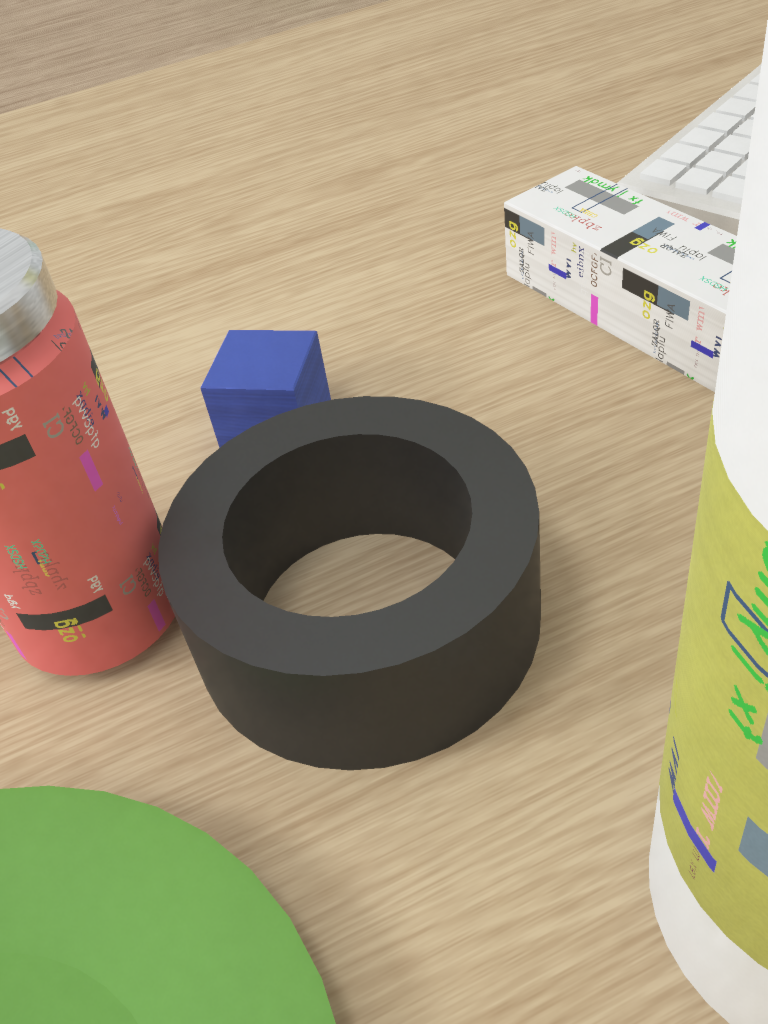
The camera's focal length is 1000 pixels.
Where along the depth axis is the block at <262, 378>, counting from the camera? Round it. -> 38 cm.
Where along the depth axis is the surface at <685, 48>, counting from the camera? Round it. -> 62 cm.
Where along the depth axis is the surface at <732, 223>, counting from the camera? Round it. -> 46 cm.
